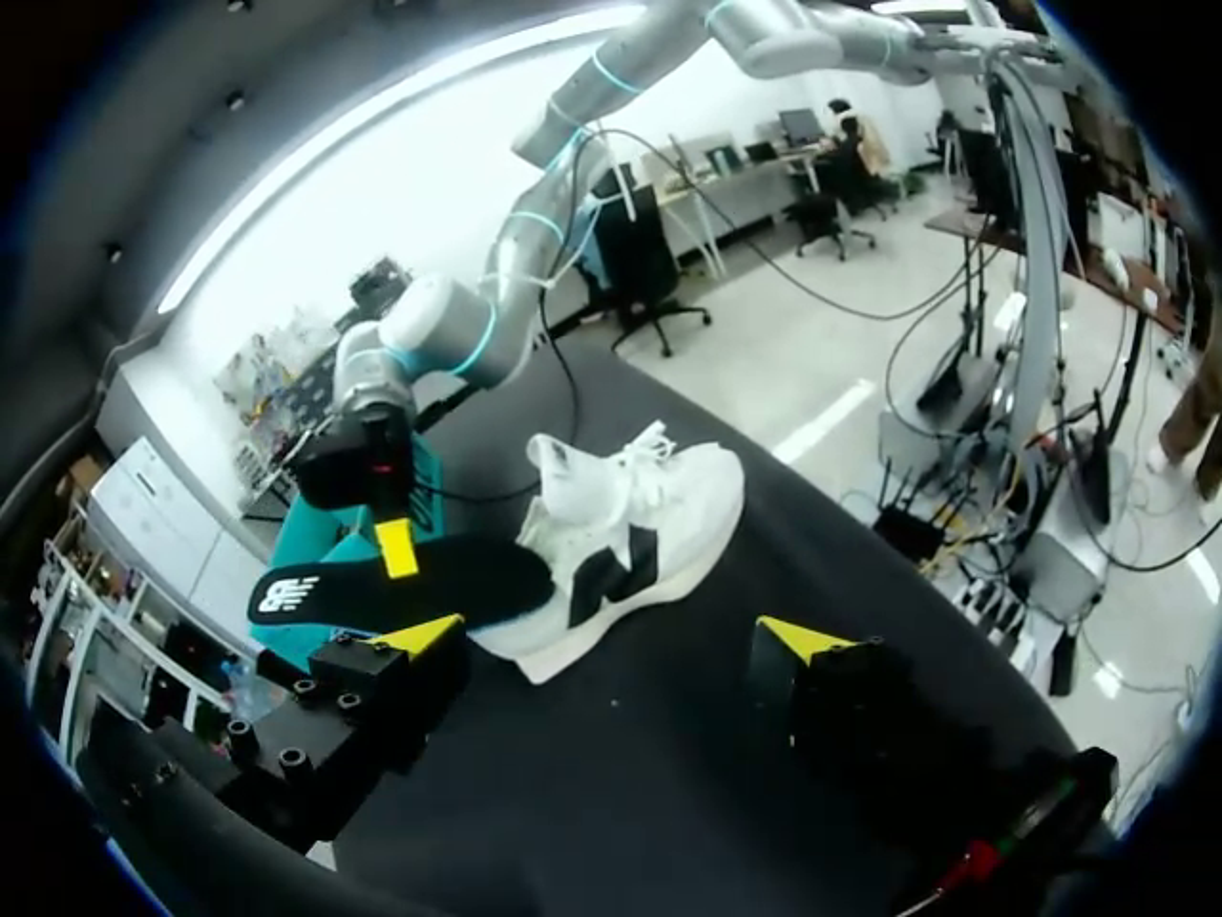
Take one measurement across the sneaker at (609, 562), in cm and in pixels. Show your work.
Real size ≈ 21.6 cm
Edges: (582, 655), (651, 425)
Size in the image = √((651 - 582)² + (655 - 425)²) = 240 px
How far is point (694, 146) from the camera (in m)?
2.690
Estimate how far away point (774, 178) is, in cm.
306.6
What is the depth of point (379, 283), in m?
2.148
